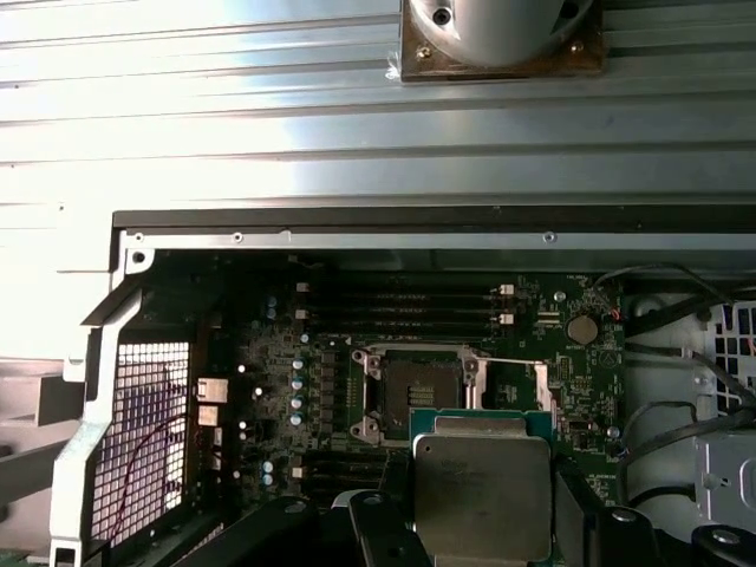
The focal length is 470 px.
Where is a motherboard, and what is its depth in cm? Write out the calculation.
Location: (328, 357)
Edge pixels: (230, 386), (623, 392)
Size in the image = √((623 − 230)² + (392 − 386)²) = 393 px
True size ≈ 28.2 cm
Depth = focal length × true size / size in the image = 470 × 28.2 / 393 = 33.7 cm
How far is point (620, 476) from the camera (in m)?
0.314
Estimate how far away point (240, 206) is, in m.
0.387
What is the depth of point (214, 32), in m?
0.407
